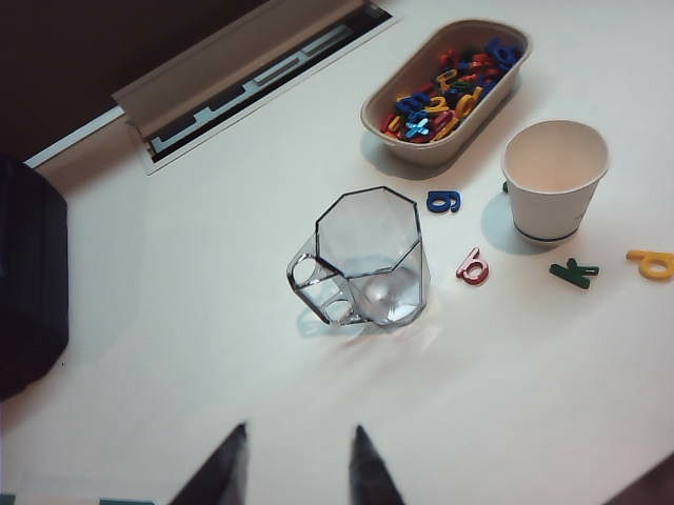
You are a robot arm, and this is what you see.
### how far in front of the tool tip is the white paper cup located at column 555, row 162, along the approach
No need to be exact.
about 312 millimeters

